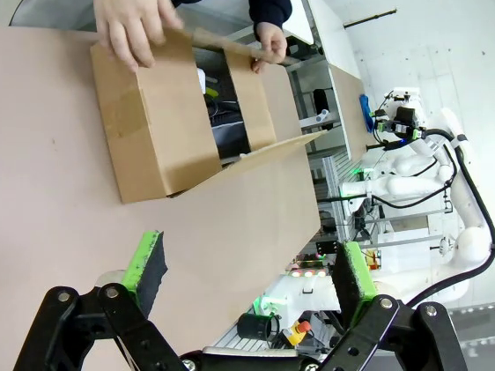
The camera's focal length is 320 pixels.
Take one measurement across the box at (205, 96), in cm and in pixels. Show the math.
Physical size ≈ 23.8 cm
Opposite edges: (191, 33), (222, 174)
Apparent size = √((222 - 191)² + (174 - 33)²) = 144 px
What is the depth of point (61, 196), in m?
0.39
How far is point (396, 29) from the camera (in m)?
2.71
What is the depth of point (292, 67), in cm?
297.4
